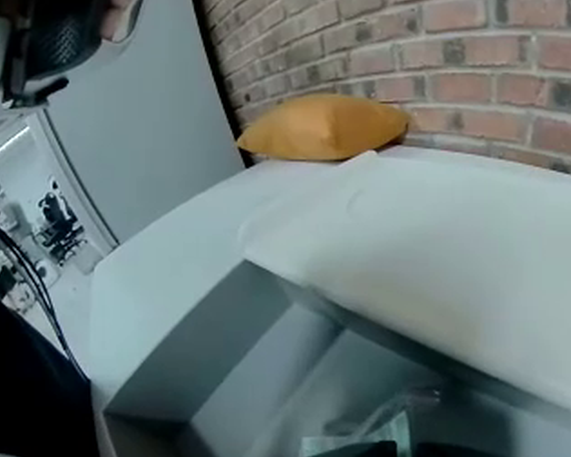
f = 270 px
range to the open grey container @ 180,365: 0.166 metres
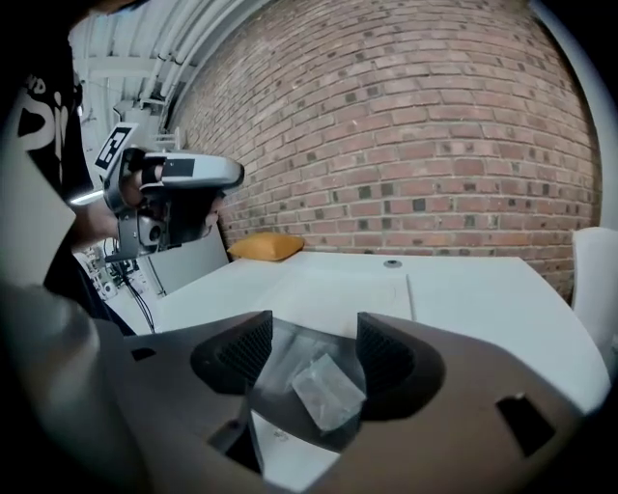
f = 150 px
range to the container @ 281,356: 0.197 metres
